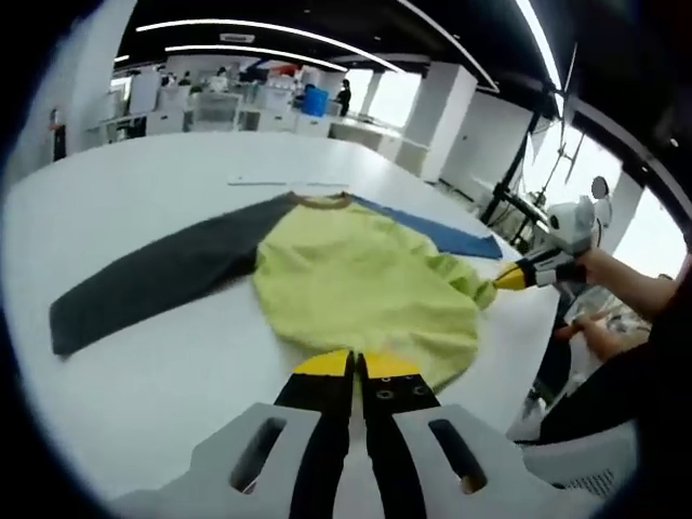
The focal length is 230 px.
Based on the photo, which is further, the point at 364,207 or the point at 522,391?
the point at 364,207

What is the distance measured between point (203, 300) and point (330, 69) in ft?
25.021

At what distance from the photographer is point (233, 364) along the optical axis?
0.511ft

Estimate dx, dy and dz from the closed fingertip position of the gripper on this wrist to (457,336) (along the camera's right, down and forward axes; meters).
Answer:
(0.105, 0.032, 0.078)

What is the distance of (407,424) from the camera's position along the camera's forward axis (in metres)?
0.054

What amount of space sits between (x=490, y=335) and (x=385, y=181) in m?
0.559

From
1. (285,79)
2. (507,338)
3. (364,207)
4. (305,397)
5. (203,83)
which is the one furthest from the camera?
(285,79)

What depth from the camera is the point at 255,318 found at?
201 mm

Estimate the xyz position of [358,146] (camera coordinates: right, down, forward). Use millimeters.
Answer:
(15, -556, 1101)

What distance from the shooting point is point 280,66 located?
14.570 feet

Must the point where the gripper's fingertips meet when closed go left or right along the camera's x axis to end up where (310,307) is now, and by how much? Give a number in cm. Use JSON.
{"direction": "left", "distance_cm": 4.2}

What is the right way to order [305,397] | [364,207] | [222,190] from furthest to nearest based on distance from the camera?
[364,207] > [222,190] > [305,397]

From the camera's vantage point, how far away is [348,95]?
3.877 meters

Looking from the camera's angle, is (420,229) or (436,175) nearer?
(420,229)

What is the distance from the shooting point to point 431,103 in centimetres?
350.8

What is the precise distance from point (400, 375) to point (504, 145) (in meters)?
5.129

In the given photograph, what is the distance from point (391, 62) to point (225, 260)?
6.375 meters

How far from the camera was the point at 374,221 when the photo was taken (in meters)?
0.426

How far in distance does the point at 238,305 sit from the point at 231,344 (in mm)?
45

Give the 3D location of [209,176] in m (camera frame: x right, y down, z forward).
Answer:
(-0.313, -0.165, 0.399)

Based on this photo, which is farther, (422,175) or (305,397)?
(422,175)

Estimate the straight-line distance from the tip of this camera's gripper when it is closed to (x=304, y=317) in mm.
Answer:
98

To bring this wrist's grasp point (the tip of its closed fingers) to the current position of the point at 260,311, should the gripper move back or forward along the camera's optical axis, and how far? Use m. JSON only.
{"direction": "forward", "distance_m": 0.084}

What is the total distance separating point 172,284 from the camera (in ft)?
0.611

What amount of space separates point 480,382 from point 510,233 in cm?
234.1

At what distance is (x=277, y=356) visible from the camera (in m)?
0.178

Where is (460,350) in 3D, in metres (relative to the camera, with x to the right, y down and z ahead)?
(0.100, 0.093, 0.190)
